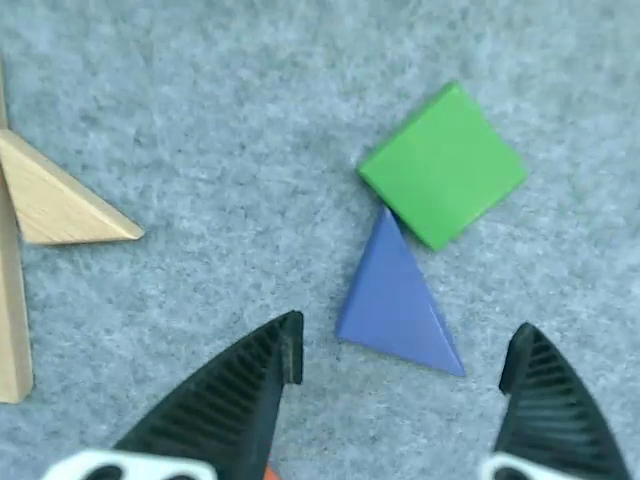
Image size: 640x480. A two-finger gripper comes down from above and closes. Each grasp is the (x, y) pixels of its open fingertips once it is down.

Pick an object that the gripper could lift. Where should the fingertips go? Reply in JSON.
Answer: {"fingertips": [[368, 120], [494, 351]]}

